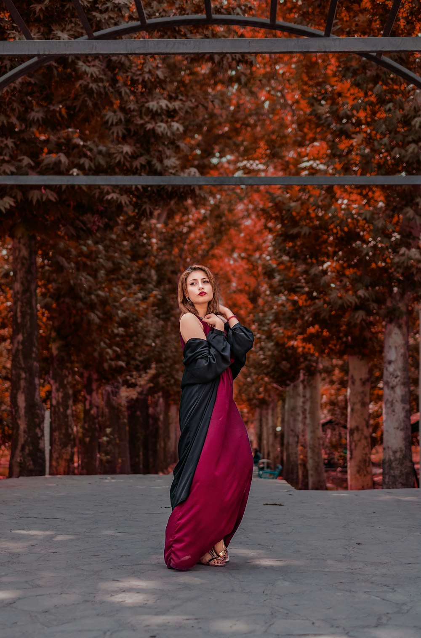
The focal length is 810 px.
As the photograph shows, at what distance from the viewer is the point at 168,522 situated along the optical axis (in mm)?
5301

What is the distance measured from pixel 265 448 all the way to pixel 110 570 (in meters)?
47.2

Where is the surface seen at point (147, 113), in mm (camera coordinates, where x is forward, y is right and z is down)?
(14078, -1092, -3593)

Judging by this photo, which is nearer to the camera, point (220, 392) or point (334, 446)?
point (220, 392)

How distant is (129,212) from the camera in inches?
588

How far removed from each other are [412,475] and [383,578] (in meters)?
11.1

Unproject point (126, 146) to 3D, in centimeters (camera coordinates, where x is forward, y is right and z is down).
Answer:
(1375, -143, -294)

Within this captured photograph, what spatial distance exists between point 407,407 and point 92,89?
27.5 feet

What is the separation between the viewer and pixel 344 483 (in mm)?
36688

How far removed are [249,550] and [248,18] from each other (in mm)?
4363

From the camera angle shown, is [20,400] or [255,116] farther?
[255,116]

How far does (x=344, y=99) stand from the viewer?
1606 centimetres

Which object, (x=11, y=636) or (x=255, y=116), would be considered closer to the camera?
(x=11, y=636)

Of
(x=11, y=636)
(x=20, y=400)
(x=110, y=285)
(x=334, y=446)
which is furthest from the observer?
(x=334, y=446)

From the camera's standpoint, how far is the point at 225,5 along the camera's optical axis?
1288cm

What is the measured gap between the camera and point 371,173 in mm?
14641

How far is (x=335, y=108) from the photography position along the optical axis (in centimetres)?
1556

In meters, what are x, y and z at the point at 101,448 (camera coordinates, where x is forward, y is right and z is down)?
(26.59, -3.61, 4.27)

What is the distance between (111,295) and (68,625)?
15.5m

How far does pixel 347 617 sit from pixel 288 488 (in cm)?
880

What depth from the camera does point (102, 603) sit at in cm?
429

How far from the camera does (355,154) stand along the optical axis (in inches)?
603

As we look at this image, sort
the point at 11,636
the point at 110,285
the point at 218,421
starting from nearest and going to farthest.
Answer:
the point at 11,636 → the point at 218,421 → the point at 110,285
